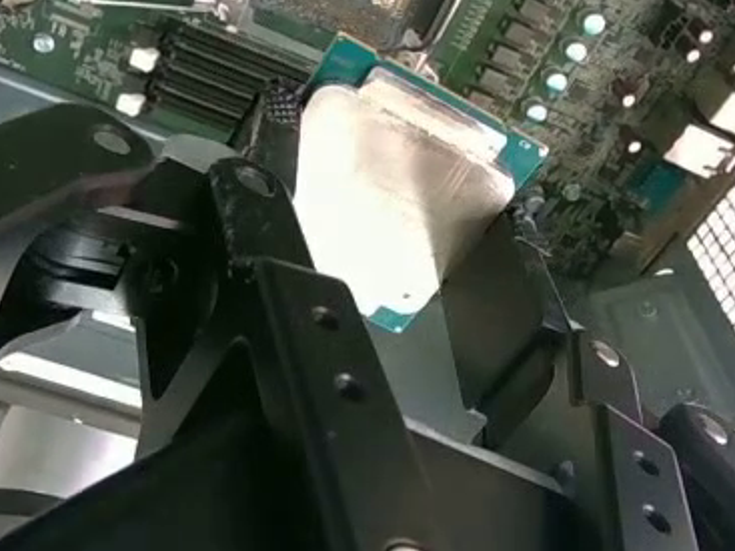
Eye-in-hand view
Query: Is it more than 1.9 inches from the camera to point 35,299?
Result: Yes.
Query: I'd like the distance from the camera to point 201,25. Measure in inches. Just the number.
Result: 11.8
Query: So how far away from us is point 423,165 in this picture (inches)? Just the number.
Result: 5.6
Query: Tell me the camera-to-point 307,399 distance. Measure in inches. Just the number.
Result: 2.9
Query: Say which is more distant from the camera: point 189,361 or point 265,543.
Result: point 189,361
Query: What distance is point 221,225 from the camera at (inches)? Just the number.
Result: 3.9
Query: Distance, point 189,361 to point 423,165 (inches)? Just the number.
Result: 2.4
